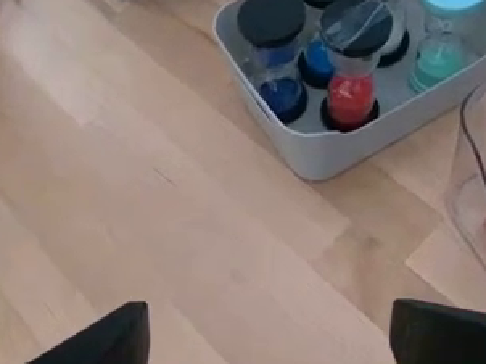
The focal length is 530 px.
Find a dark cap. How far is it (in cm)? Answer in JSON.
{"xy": [271, 13], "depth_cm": 35.4}
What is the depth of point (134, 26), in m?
0.513
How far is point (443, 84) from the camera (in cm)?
36.9
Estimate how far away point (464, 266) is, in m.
0.370
